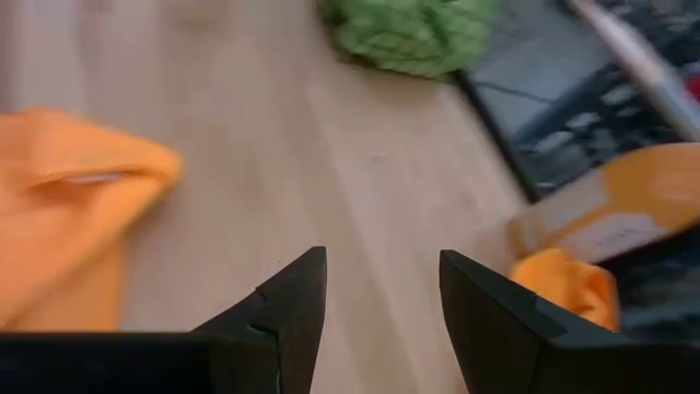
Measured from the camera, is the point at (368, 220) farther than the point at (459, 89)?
No.
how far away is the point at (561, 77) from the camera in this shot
Depth: 3176 mm.
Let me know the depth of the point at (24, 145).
Roughly 201 mm.
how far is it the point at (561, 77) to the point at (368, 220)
Somewhere around 3598 mm.
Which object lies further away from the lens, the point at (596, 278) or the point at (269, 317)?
The point at (596, 278) sits farther back.
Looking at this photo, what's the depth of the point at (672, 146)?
About 321 mm.
